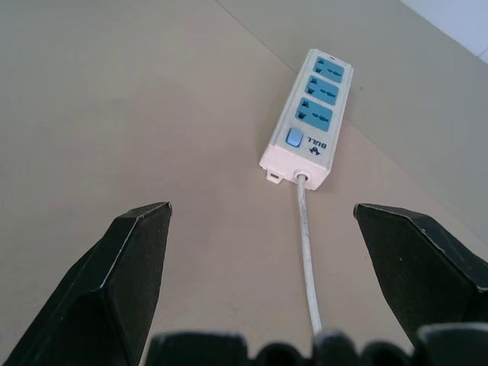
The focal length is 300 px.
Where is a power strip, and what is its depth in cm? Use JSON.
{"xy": [300, 148], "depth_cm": 25.7}
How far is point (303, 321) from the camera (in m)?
0.225
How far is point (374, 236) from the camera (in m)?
0.091
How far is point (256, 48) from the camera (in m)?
0.406
